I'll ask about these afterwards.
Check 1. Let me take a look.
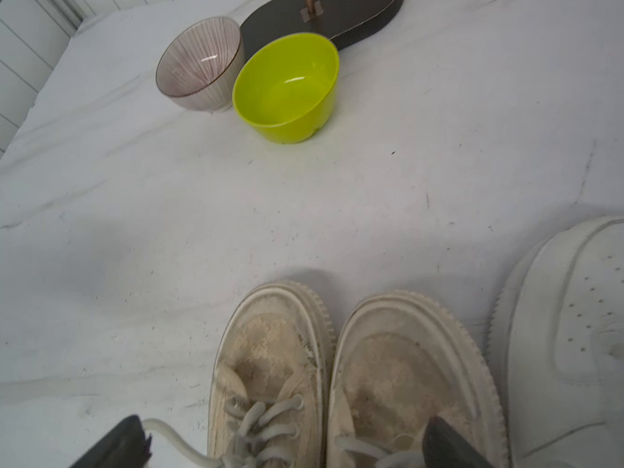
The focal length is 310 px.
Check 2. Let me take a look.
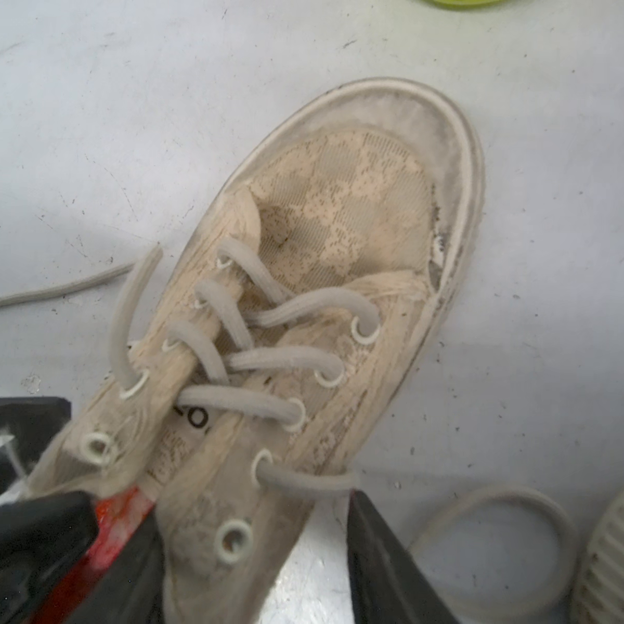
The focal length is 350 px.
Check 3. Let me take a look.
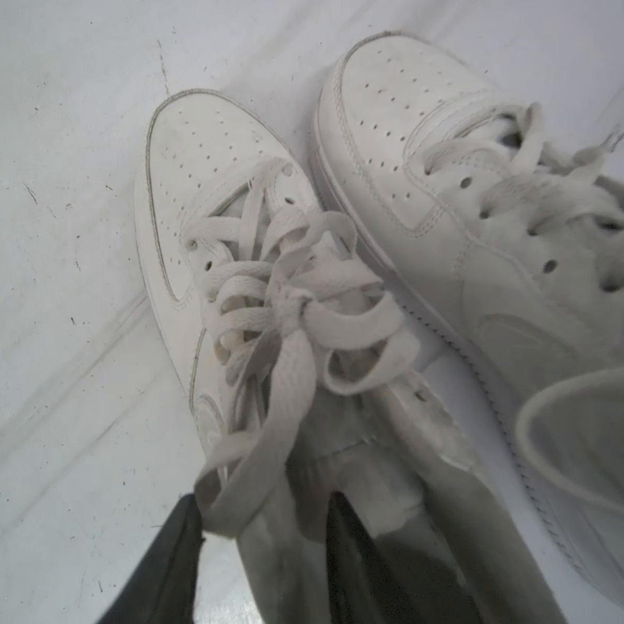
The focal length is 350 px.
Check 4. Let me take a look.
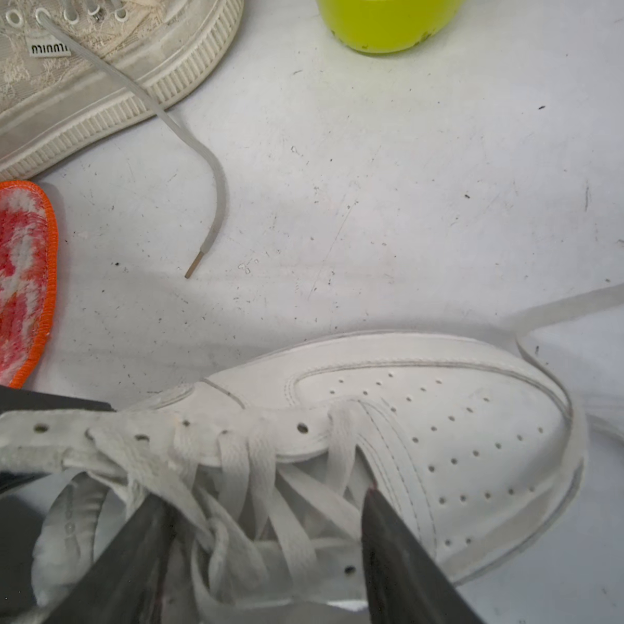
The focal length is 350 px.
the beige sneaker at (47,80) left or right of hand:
Left.
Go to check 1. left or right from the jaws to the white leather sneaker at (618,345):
Right.
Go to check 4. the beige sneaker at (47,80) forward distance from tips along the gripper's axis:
20.9 centimetres.
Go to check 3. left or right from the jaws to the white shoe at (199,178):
Left.
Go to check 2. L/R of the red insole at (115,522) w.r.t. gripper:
Left.
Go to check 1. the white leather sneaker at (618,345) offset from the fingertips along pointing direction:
5.4 centimetres.
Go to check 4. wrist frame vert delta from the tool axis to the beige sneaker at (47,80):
Up 11.3 centimetres.
